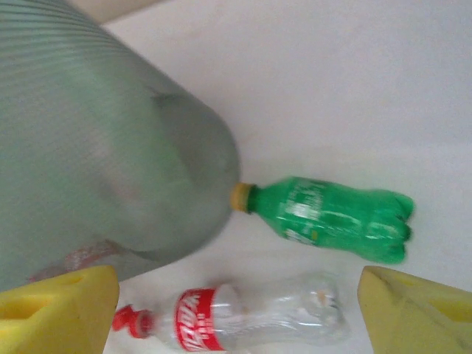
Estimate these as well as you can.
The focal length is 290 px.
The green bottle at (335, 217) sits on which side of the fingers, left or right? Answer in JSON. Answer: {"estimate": "right"}
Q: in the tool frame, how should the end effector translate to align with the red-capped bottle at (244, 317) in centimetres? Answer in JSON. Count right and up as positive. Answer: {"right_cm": 0.7, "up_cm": -17.9}
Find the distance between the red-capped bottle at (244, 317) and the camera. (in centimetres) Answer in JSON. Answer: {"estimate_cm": 28.4}
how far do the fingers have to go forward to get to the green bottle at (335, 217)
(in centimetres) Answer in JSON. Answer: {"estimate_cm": 13.0}
